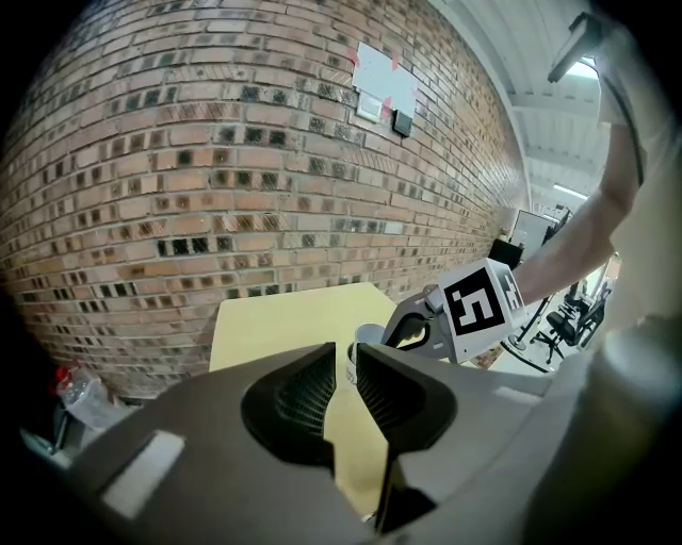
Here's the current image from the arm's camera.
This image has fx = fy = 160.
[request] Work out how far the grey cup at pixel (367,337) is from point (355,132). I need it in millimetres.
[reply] I get 593 millimetres.
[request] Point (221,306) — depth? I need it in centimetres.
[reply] That's 44.4 centimetres.
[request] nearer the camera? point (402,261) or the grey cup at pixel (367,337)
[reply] The grey cup at pixel (367,337) is closest.
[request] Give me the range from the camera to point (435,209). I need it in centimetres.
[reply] About 78.4 centimetres.
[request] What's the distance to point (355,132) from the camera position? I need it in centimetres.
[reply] Estimated at 43.0 centimetres.
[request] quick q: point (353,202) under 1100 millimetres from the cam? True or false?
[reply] true
